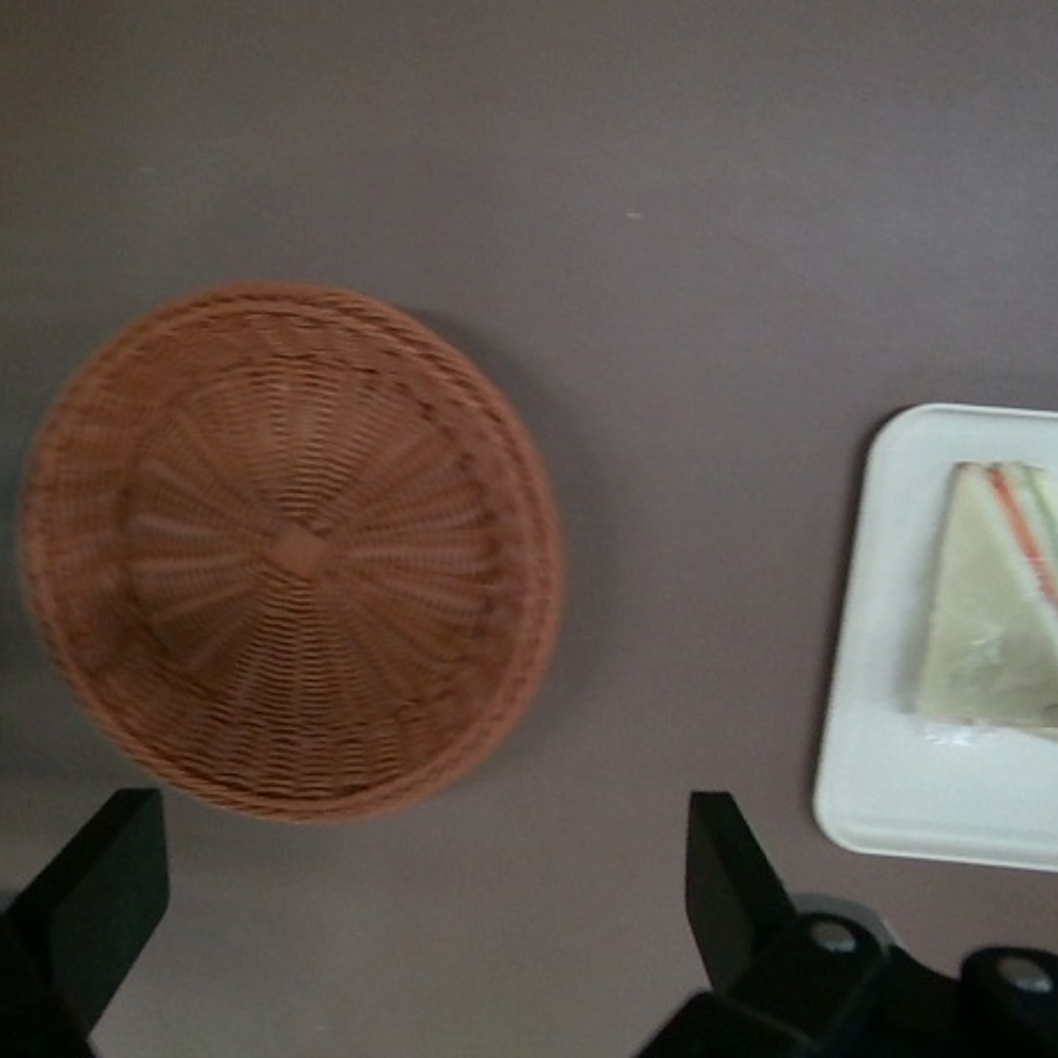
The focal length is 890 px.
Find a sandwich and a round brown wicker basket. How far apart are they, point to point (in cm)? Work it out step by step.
Sandwich: at (1022, 613), depth: about 49.2 cm
Round brown wicker basket: at (292, 579), depth: about 51.2 cm
Offset in the image plane: about 41.0 cm
Depth offset = 51.2 - 49.2 = 2.0 cm
Distance = sqrt(offset in the image plane^2 + depth offset^2) = sqrt(41.0^2 + 2.0^2) = 41.0 cm
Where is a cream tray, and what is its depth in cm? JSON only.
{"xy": [1047, 772], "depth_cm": 51.1}
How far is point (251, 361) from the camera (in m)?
0.487
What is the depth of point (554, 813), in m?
0.544
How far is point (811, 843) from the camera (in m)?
0.535
